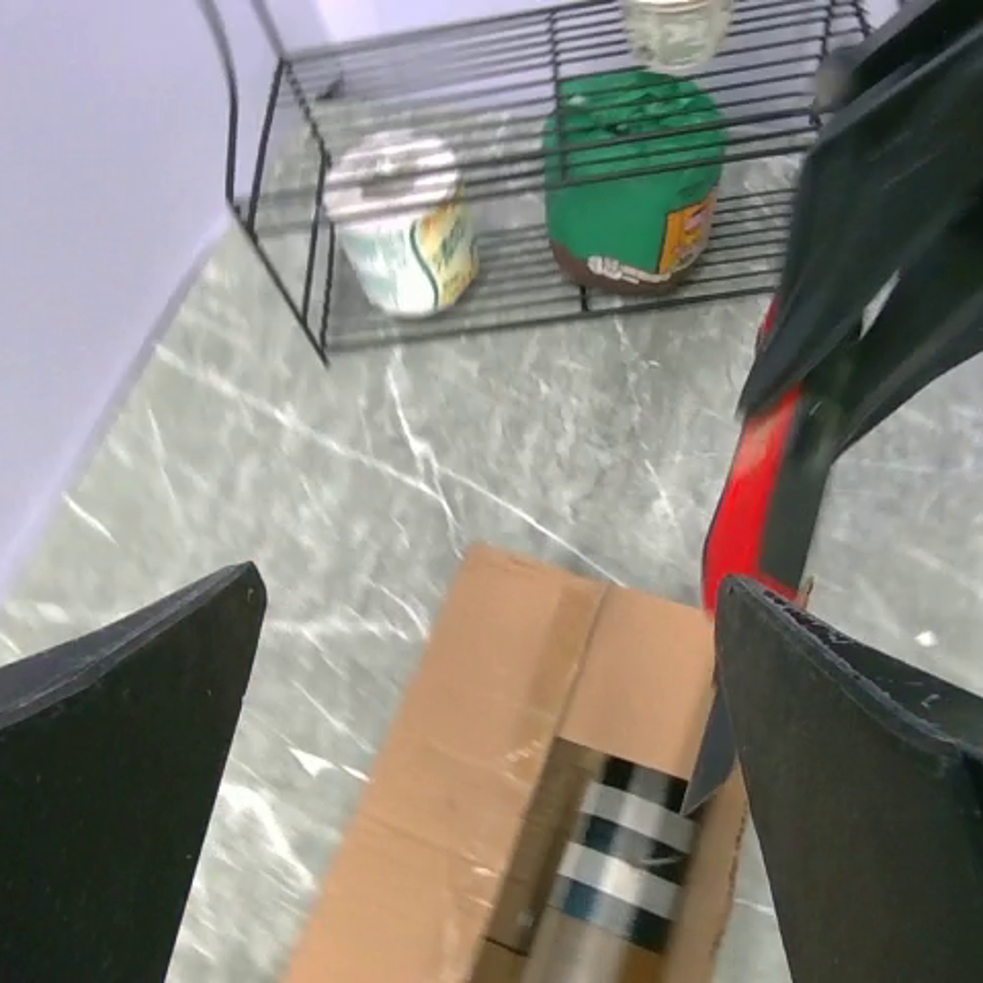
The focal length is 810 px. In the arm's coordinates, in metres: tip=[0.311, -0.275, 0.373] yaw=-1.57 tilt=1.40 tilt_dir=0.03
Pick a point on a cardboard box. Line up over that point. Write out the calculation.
Cardboard box: pixel (553, 670)
Spot straight below the gripper: (620, 821)
Offset right in the picture ≈ -0.024 m
Offset up in the picture ≈ 0.062 m
Picture right, in the arm's axes = (cos(yaw), sin(yaw)) = (cos(-1.57), sin(-1.57)) = (0.001, -1.000)
Picture up, in the arm's axes = (-sin(yaw), cos(yaw)) = (1.000, 0.001)
Move = offset right × picture right + offset up × picture up = -0.024 × (0.001, -1.000) + 0.062 × (1.000, 0.001) = (0.062, 0.024) m
Target = tip + move = (0.311, -0.275) + (0.062, 0.024) = (0.373, -0.251) m
Length of the move = √(0.062² + 0.024²) = 0.066 m
Lined up before moving (within 0.02 m)? 0.066 ≥ 0.02, so no
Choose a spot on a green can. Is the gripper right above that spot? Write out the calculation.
Green can: pixel (631, 138)
Spot straight below the gripper: (620, 821)
Offset right in the picture ≈ 0.036 m
Offset up in the picture ≈ 0.389 m
Picture right, in the arm's axes = (cos(yaw), sin(yaw)) = (cos(-1.57), sin(-1.57)) = (0.001, -1.000)
Picture up, in the arm's axes = (-sin(yaw), cos(yaw)) = (1.000, 0.001)
Move = offset right × picture right + offset up × picture up = 0.036 × (0.001, -1.000) + 0.389 × (1.000, 0.001) = (0.389, -0.036) m
Target = tip + move = (0.311, -0.275) + (0.389, -0.036) = (0.700, -0.311) m
Length of the move = √(0.389² + (-0.036)²) = 0.391 m
Lined up (within 0.02 m)? 0.391 ≥ 0.02, so no
